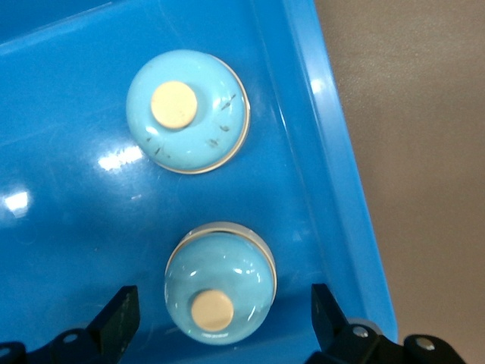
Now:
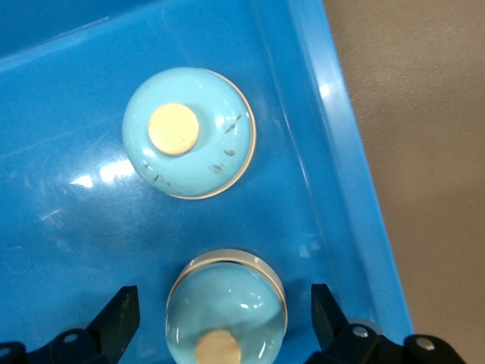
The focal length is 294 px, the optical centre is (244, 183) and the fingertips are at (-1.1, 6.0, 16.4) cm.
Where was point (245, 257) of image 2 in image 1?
[239, 228]
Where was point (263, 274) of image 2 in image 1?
[256, 245]
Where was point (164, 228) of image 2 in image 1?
[163, 202]
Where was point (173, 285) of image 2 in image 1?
[171, 254]
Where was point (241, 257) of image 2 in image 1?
[235, 228]
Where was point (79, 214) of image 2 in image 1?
[83, 190]
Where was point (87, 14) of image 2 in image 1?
out of view
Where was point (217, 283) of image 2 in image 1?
[212, 249]
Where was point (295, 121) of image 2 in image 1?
[286, 105]
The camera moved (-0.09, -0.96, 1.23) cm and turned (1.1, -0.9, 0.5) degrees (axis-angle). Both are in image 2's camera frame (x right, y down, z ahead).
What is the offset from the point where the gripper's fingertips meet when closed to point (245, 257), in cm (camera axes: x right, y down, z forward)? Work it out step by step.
Match in image 1: (239, 228)
Lens distortion: small
Without the rotation = (239, 228) rotated by (-1.1, 0.9, -0.5) degrees = (244, 234)
Disparity in y = 234 − 257 = -23 px
Pixels from centre = 234 − 183 = 51 px
Depth = (focal length × move down − pixels from centre × move ahead) ÷ disparity = (294 × (-0.96) − 51 × 1.23) ÷ (-23) = (-282.24 − 62.73) ÷ (-23) = -344.97 ÷ (-23) = 15.0 cm
Right of the camera = (x − centre x) × depth ÷ focal length = (245 − 244) × 15.0 ÷ 294 = 0.1 cm
Down from the camera = (y − centre y) × depth ÷ focal length = (257 − 183) × 15.0 ÷ 294 = 3.8 cm
From the fingertips = (right, down, depth) − fingertips = (0.1, 3.8, 15.0) − (-1.1, 6.0, 16.4) = (1.2, -2.2, -1.4) cm
Between the fingers? no
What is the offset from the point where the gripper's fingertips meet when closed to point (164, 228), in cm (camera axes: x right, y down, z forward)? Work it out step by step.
Match in image 1: (163, 202)
Lens distortion: small
Without the rotation = (163, 202) rotated by (-1.1, 0.9, -0.5) degrees = (168, 208)
Disparity in y = 208 − 228 = -20 px
Pixels from centre = 208 − 183 = 25 px
Depth = (focal length × move down − pixels from centre × move ahead) ÷ disparity = (294 × (-0.96) − 25 × 1.23) ÷ (-20) = (-282.24 − 30.75) ÷ (-20) = -312.99 ÷ (-20) = 15.6 cm
Right of the camera = (x − centre x) × depth ÷ focal length = (164 − 244) × 15.6 ÷ 294 = -4.2 cm
Down from the camera = (y − centre y) × depth ÷ focal length = (228 − 183) × 15.6 ÷ 294 = 2.4 cm
From the fingertips = (right, down, depth) − fingertips = (-4.2, 2.4, 15.6) − (-1.1, 6.0, 16.4) = (-3.1, -3.6, -0.8) cm
Between the fingers? no
